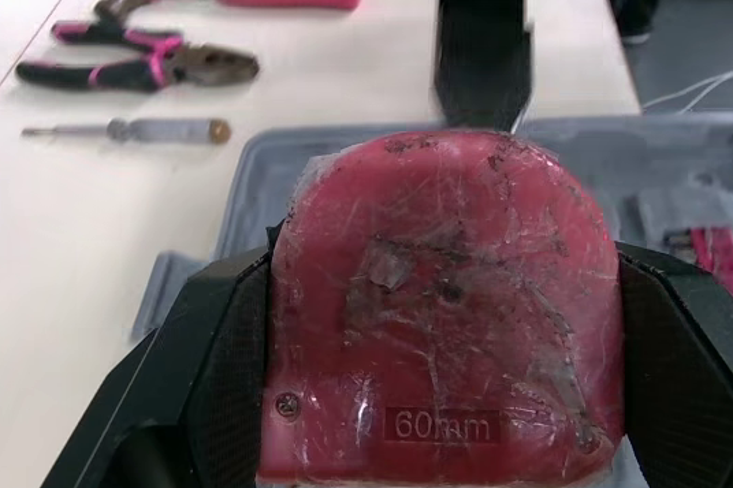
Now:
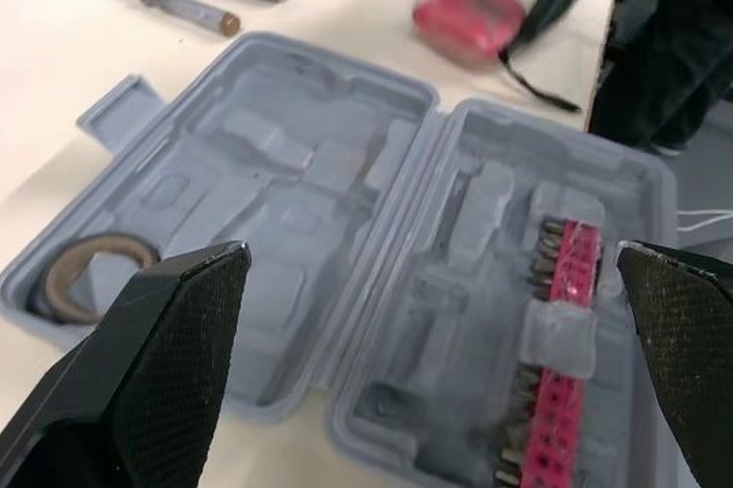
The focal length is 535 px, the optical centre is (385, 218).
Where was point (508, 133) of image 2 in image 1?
[574, 145]
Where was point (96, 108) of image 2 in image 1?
[147, 317]
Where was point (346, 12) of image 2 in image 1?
[329, 64]
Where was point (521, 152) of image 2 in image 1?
[597, 161]
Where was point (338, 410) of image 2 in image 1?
out of view
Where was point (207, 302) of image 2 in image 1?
on the gripper
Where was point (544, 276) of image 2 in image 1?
hidden
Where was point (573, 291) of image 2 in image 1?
out of view
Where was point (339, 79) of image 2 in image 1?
hidden
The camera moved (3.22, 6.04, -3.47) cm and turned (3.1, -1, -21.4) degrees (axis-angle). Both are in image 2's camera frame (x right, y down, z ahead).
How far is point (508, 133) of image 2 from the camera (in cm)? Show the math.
Match in image 1: (574, 145)
Lens distortion: small
With the camera's turn undone = (574, 145) rotated by (-3.1, 1, 21.4) degrees = (592, 249)
Shift in y = 249 - 133 = 116 px
Pixels from centre = 249 - 218 = 31 px
Depth = (focal length * move down - pixels from centre * move ahead) / shift = (535 * 6.04 - 31 * (-3.47)) / 116 = (3231.4 - (-107.57)) / 116 = 3338.97 / 116 = 28.8 cm
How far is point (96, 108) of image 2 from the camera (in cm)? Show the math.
Match in image 1: (147, 317)
Lens distortion: small
With the camera's turn undone = (147, 317) rotated by (-3.1, 1, 21.4) degrees = (131, 253)
Shift in y = 253 - 108 = 145 px
Pixels from centre = 253 - 218 = 35 px
Depth = (focal length * move down - pixels from centre * move ahead) / shift = (535 * 6.04 - 35 * (-3.47)) / 145 = (3231.4 - (-121.45)) / 145 = 3352.85 / 145 = 23.1 cm
